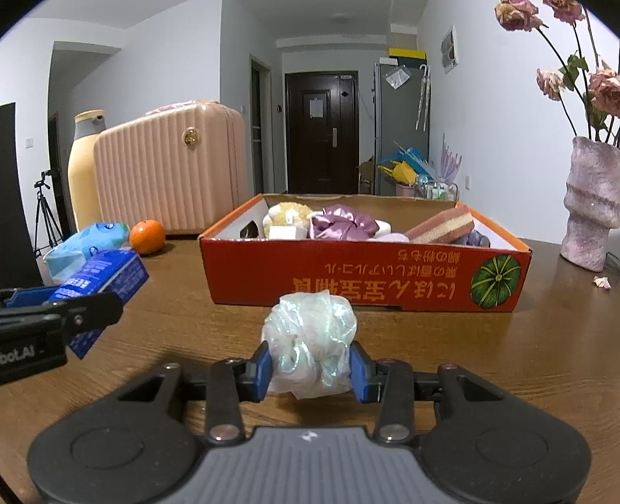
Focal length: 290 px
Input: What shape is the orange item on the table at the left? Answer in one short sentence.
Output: It is round, like a ball.
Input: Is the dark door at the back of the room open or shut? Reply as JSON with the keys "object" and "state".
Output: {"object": "dark door", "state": "shut"}
Input: Is the point @ x=286, y=215 farther from the camera than the spot at pixel x=184, y=214, or is it the other way around?
Output: spot at pixel x=184, y=214
Input: Give me the depth of the purple satin scrunchie @ x=343, y=224. [cm] Leave out the unit.
Output: 31.7
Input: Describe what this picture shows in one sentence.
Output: A black gripper holds a shiny, crinkled whitish item above a wooden table, with a red box of assorted items, a pink case and a vase of flowers behind it.
Input: How much distance separates the camera from the orange box @ x=364, y=279? [cm] Leave out the unit.
Output: 25.4
